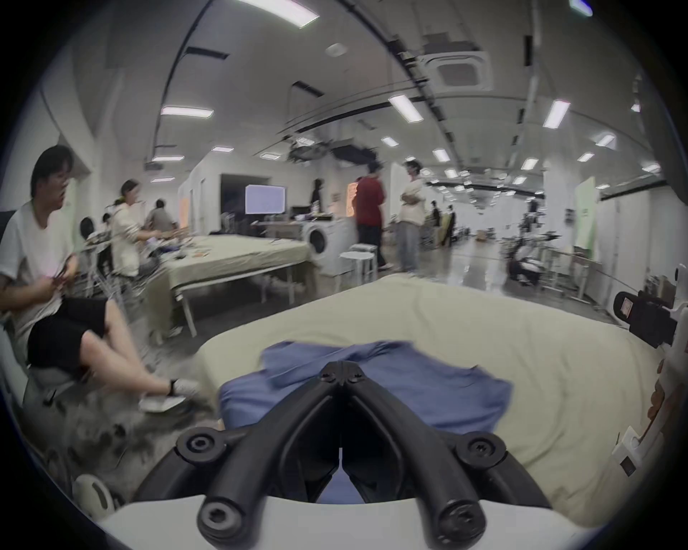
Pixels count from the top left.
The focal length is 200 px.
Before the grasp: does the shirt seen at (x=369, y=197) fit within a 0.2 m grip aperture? Nope
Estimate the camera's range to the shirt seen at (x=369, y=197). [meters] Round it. I'd estimate 2.64 m.
